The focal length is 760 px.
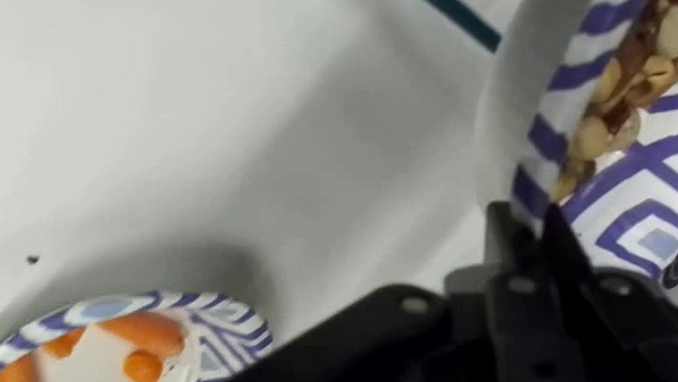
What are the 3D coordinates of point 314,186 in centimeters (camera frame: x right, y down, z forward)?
(-1.1, -0.2, 35.7)

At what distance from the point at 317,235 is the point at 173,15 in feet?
0.45

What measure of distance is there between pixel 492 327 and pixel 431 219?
307mm

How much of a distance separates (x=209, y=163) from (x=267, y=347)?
92 mm

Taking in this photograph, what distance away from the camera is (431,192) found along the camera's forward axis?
0.40 meters

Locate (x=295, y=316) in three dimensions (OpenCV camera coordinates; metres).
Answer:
(-0.022, 0.065, 0.397)

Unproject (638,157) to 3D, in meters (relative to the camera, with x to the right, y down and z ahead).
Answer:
(0.090, -0.010, 0.224)

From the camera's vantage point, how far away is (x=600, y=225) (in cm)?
22.7

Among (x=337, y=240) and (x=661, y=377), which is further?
(x=337, y=240)

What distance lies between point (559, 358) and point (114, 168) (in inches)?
9.10

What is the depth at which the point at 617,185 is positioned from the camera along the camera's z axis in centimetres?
22.5

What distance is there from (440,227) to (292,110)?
0.440 ft

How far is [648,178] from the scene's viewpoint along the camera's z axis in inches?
8.84

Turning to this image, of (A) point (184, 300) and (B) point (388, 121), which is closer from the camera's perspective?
(A) point (184, 300)

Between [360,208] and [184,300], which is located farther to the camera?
[360,208]

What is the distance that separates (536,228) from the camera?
0.485 ft

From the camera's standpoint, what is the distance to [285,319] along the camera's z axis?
15.50 inches

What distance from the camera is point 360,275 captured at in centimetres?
40.8

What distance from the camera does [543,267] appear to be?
5.28 inches

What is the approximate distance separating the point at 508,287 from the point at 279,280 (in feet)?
0.85

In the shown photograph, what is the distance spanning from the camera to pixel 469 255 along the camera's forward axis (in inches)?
17.83

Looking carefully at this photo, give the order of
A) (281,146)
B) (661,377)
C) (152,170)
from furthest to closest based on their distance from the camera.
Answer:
(281,146) → (152,170) → (661,377)

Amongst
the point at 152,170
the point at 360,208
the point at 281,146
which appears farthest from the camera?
the point at 360,208
